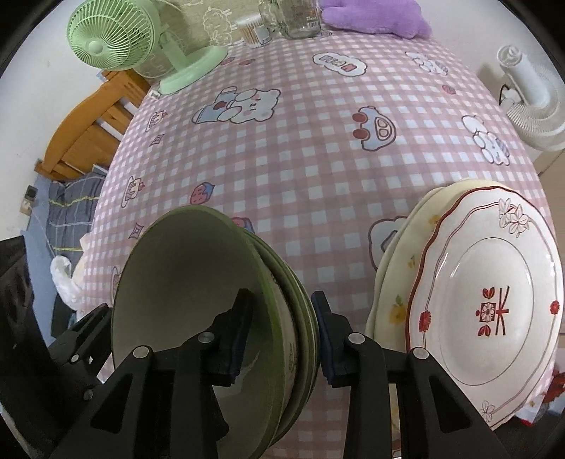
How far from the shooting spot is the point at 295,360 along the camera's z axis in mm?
72

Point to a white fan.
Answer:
(530, 99)

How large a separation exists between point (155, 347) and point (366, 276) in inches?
6.43

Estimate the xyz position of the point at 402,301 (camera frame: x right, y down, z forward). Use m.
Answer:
(0.070, 0.034, 0.108)

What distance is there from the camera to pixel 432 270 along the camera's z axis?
0.329ft

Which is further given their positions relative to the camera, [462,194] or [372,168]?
[372,168]

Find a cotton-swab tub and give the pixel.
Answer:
[253,30]

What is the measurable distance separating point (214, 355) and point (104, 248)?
312 millimetres

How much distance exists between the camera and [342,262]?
0.544 feet

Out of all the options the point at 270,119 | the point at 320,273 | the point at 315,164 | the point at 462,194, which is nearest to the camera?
the point at 462,194

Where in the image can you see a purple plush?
(374, 15)

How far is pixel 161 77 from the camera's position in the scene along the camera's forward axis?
34.9 centimetres

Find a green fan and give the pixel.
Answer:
[141,38]

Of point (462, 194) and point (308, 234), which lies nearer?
point (462, 194)

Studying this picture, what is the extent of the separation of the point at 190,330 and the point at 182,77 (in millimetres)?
456

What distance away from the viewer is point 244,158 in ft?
0.720

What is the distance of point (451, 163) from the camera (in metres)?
0.157

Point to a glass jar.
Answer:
(296,17)

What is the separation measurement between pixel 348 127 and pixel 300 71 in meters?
0.142

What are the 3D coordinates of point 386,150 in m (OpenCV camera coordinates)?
(0.102, -0.089, 0.180)

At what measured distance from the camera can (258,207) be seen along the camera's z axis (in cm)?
19.8

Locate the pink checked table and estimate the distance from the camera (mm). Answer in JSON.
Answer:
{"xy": [300, 141], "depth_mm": 207}

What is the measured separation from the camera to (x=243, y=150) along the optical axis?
0.730 feet
